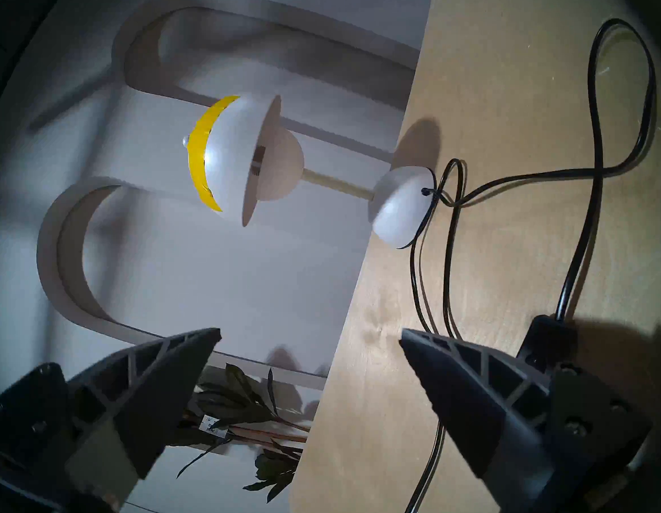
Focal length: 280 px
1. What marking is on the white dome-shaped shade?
A yellow band
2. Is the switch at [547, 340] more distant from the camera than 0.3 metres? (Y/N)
N
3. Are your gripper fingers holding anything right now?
No, they're empty.
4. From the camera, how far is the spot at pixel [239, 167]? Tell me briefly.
It's 0.28 metres away.
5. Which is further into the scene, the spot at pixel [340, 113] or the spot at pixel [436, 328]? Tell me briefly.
That would be the spot at pixel [340, 113].
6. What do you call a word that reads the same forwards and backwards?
It is called a palindrome.
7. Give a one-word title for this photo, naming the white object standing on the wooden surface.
Lamp
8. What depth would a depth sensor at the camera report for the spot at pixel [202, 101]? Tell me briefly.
1.54 metres.
